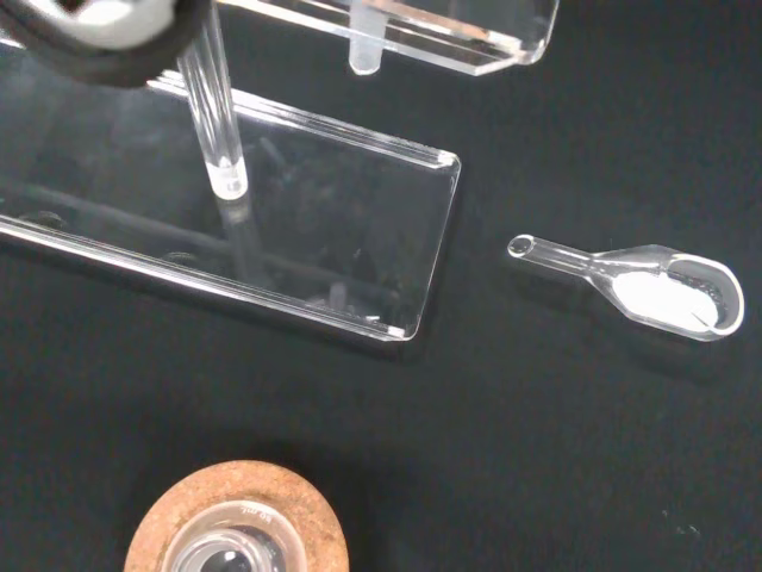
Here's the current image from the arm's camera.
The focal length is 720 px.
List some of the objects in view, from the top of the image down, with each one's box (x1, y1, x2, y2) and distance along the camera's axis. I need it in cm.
glass weighing funnel: [220, 0, 558, 75], 15.1 cm
glass test tube: [177, 1, 248, 200], 24.7 cm
glass weighing funnel: [507, 235, 744, 342], 32.5 cm
white powder: [612, 272, 719, 332], 32.6 cm

